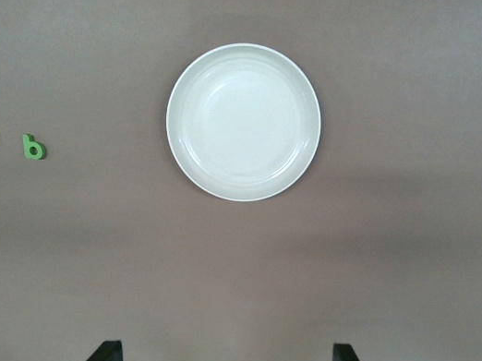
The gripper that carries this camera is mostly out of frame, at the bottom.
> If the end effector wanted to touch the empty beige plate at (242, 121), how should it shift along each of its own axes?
left 0.2 cm, up 15.5 cm and forward 32.9 cm
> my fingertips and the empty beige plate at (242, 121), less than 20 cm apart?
no
